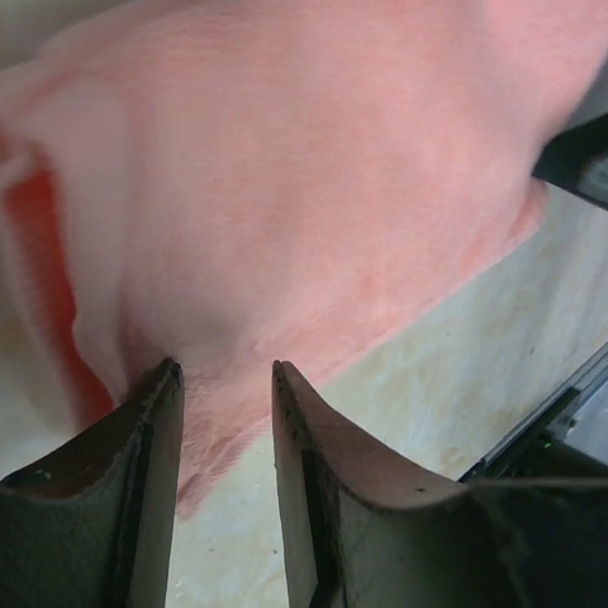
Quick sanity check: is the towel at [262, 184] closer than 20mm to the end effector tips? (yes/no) No
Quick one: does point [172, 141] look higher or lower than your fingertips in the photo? Higher
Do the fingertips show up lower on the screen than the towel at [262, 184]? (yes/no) Yes
